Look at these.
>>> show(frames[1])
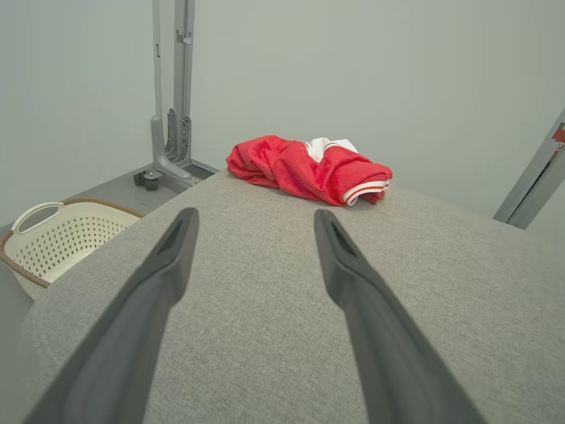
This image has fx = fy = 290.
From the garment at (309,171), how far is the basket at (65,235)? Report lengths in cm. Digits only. 61.9
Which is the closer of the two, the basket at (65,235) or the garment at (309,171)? garment
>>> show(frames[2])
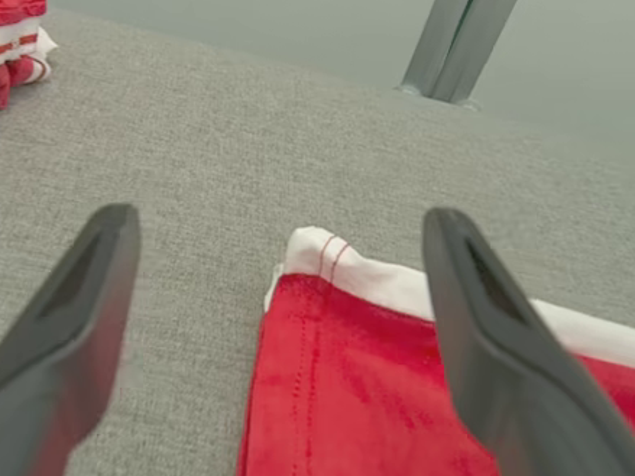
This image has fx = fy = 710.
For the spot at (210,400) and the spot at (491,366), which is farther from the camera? spot at (210,400)
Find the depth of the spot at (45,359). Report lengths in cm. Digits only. 7.5
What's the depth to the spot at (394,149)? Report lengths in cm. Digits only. 35.0
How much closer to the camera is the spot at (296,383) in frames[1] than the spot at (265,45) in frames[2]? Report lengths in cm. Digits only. 49.3
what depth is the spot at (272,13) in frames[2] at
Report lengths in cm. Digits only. 68.3
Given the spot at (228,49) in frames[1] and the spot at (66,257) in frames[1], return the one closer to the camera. spot at (66,257) in frames[1]
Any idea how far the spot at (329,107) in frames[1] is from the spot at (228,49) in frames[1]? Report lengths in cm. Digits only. 35.2
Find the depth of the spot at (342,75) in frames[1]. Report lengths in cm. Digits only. 74.4
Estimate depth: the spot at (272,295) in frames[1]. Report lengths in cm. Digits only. 26.1
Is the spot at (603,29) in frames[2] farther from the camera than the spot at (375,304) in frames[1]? yes
